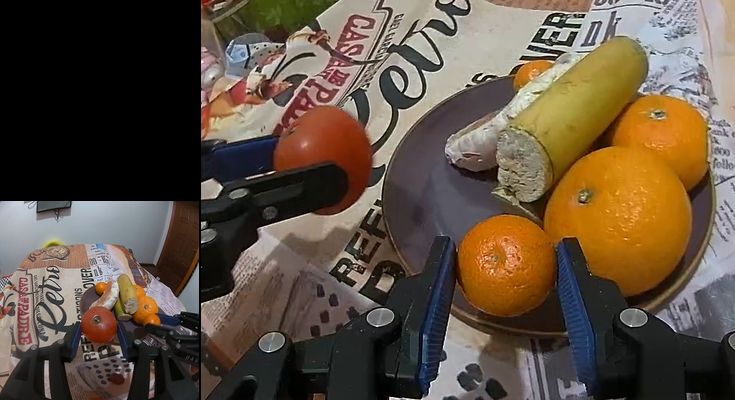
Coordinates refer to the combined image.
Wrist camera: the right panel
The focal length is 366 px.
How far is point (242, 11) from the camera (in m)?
1.09
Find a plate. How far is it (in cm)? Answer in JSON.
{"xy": [418, 194], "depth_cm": 21.3}
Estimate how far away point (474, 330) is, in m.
0.17
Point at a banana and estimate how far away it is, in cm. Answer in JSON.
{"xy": [575, 117], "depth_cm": 16.2}
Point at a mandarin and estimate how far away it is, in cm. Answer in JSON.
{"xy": [506, 272], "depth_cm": 10.5}
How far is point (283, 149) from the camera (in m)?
0.14
